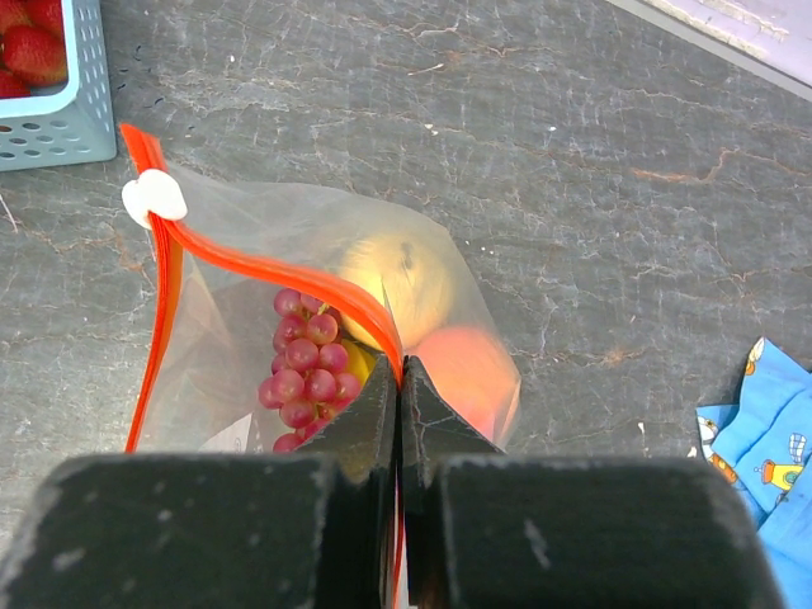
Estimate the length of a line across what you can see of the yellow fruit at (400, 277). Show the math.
Real size ~ 8.4 cm
Endpoints: (366, 239), (441, 323)
Size in pixels = sqrt((441 - 366)**2 + (323 - 239)**2) = 113 px
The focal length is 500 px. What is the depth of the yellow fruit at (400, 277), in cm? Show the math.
Depth = focal length * real size / size in pixels = 500 * 8.4 / 113 = 37.2 cm
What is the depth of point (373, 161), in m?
0.39
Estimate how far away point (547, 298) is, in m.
0.39
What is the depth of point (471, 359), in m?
0.36
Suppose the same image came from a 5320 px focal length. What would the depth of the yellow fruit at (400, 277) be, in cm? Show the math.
Depth = focal length * real size / size in pixels = 5320 * 8.4 / 113 = 395.5 cm
